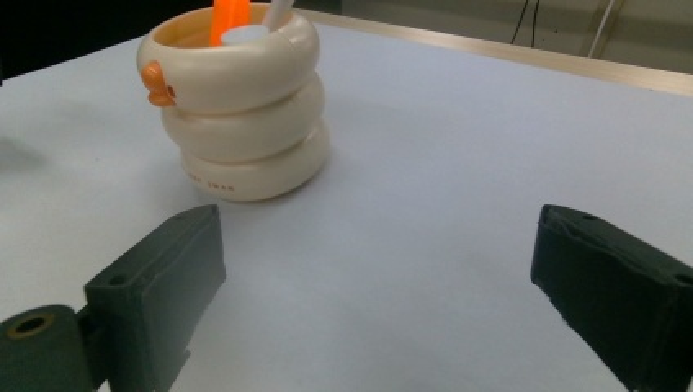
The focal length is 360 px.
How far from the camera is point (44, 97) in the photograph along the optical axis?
14.64 inches

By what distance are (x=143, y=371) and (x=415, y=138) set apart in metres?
0.241

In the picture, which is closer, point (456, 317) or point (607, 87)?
point (456, 317)

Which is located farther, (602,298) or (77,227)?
(77,227)

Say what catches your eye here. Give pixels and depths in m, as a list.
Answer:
- small orange beak-like knob (154,87): 0.174 m
- orange stick (228,18): 0.211 m

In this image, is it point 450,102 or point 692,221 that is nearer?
point 692,221

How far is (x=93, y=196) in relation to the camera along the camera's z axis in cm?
24.6

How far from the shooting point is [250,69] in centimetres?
17.2

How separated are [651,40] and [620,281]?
1455 millimetres

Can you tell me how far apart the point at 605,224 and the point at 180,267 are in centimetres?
9.3

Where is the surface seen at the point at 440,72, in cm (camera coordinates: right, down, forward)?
(9.5, -12.4, 35.2)

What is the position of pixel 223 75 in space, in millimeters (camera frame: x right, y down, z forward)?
(-58, -58, 169)

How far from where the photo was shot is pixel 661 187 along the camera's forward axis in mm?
217

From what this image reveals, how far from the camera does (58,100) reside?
1.199 feet

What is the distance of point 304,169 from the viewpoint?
225mm

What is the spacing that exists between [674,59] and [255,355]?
1495mm

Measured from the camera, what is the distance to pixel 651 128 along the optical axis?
26.3 centimetres

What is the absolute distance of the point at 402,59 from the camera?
1.254 ft
